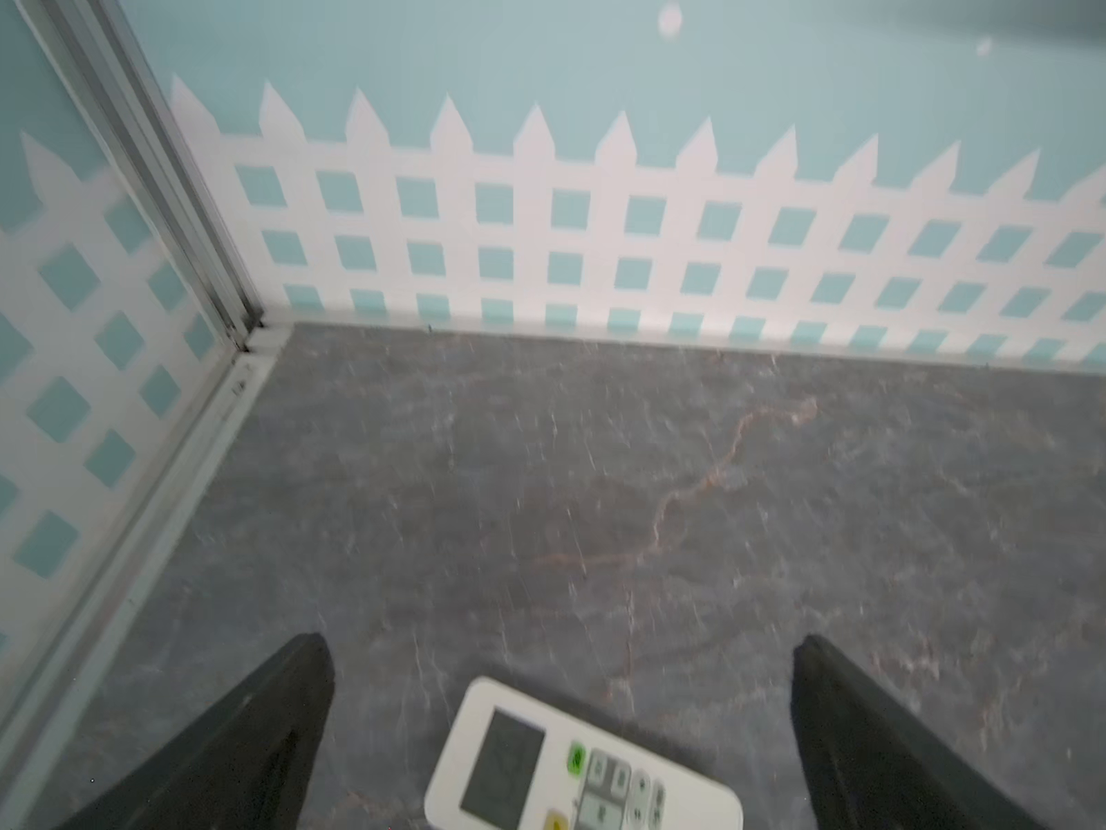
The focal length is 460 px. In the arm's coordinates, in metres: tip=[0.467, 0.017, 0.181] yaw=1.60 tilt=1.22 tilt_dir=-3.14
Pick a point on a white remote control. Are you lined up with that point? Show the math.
White remote control: pixel (529, 770)
Going straight down, the gripper lands at: (526, 778)
Error right in the image ≈ 0.001 m
Error up in the image ≈ 0.002 m
Image right, in the arm's axes = (cos(yaw), sin(yaw)) = (cos(1.60), sin(1.60)) = (-0.029, 1.000)
Image up, in the arm's axes = (-sin(yaw), cos(yaw)) = (-1.000, -0.029)
Move = error right × image right + error up × image up = 0.001 × (-0.029, 1.000) + 0.002 × (-1.000, -0.029) = (-0.002, 0.001) m
Target = tip + move = (0.467, 0.017) + (-0.002, 0.001) = (0.465, 0.018) m
Length of the move = √((-0.002)² + 0.001²) = 0.002 m
Lined up (within 0.02 m)? 0.002 < 0.02, so yes
